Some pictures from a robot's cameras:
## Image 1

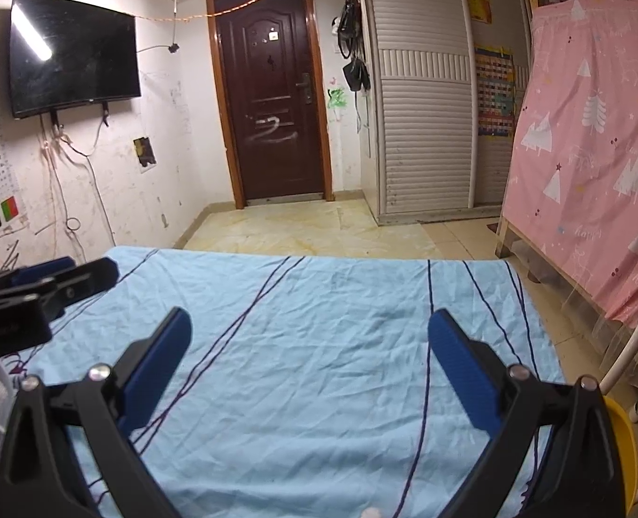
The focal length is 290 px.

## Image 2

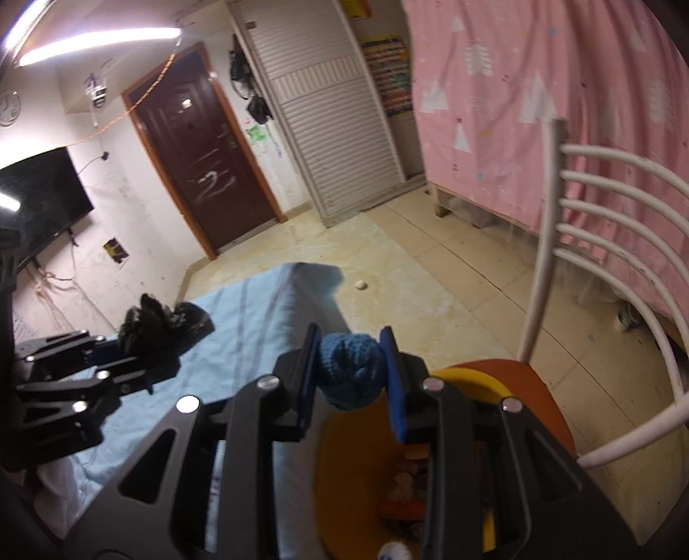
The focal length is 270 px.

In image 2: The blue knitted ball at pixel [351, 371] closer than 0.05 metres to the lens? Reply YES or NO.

NO

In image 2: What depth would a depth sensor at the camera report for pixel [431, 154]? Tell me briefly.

The range from the camera to pixel [431, 154] is 1.367 metres.

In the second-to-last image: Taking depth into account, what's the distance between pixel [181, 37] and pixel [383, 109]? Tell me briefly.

The segment joining pixel [181, 37] and pixel [383, 109] has a length of 1.869 metres.

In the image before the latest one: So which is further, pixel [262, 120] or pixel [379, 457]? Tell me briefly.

Seen from the camera, of pixel [262, 120] and pixel [379, 457] the further one is pixel [262, 120].

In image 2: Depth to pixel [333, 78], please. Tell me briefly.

Pixel [333, 78] lies at roughly 1.518 metres from the camera.

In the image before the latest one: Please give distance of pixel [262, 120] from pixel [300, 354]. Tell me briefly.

Pixel [262, 120] and pixel [300, 354] sit about 2.452 metres from each other.

